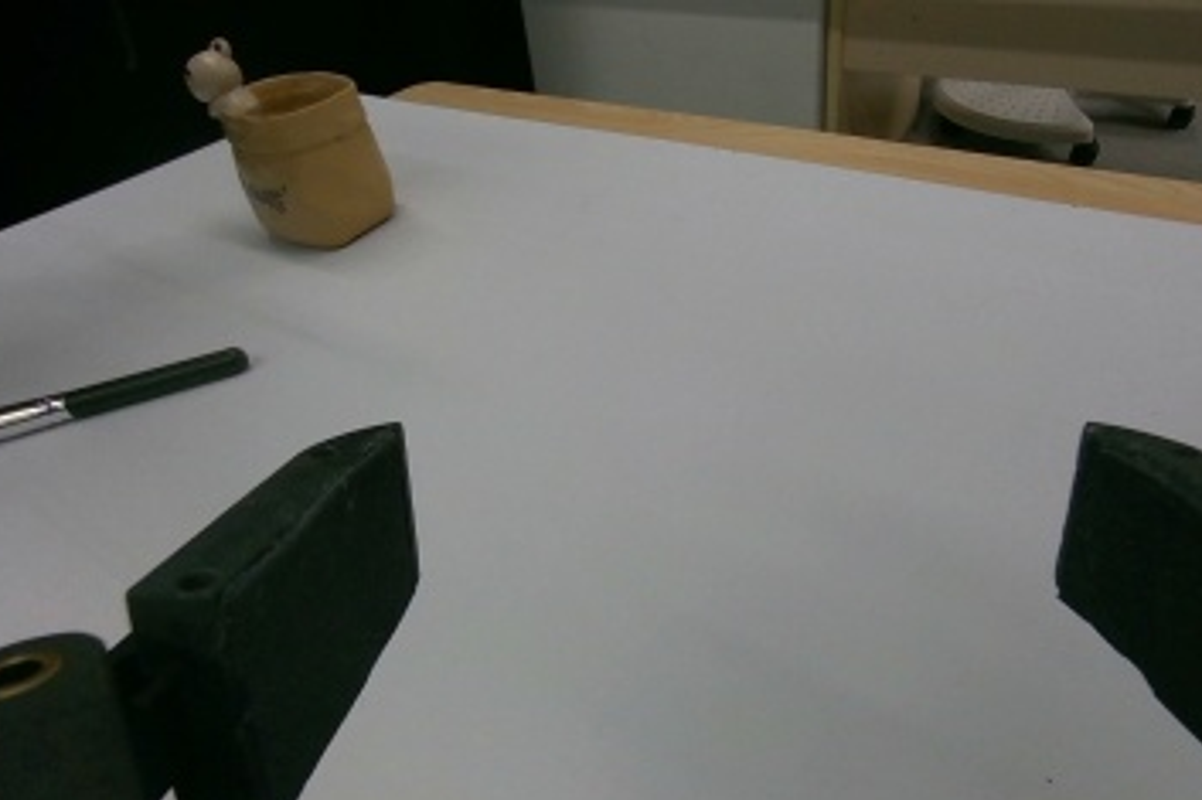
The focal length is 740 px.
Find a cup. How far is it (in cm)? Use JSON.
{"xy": [314, 161], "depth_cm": 39.4}
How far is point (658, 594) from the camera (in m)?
0.227
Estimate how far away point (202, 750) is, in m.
0.062
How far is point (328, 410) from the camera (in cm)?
31.1
